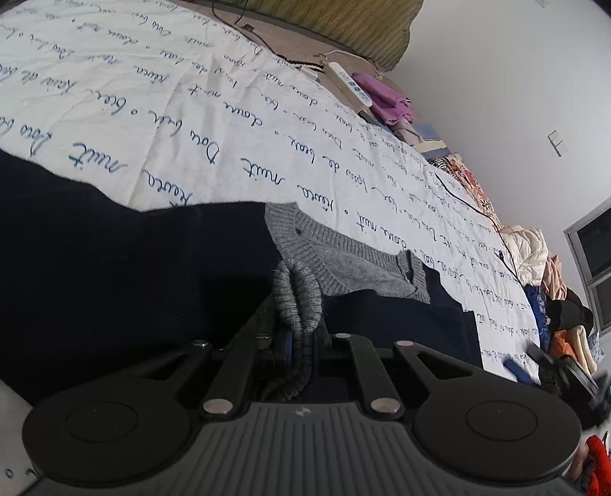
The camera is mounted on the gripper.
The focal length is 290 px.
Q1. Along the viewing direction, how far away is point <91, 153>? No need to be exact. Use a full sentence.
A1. From where the picture was taken, point <91, 153> is about 15 centimeters away.

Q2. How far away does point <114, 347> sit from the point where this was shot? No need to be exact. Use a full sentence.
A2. The camera is separated from point <114, 347> by 11 centimeters.

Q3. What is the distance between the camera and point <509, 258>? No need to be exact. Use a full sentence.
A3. Along the camera's viewing axis, point <509, 258> is 61 centimeters out.

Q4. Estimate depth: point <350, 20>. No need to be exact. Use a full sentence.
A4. By my estimate, point <350, 20> is 92 centimeters from the camera.

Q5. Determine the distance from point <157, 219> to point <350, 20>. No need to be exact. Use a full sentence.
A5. The Euclidean distance from point <157, 219> to point <350, 20> measures 129 centimeters.

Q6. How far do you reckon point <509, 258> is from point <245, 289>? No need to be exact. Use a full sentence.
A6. From point <509, 258> to point <245, 289> it is 73 centimeters.

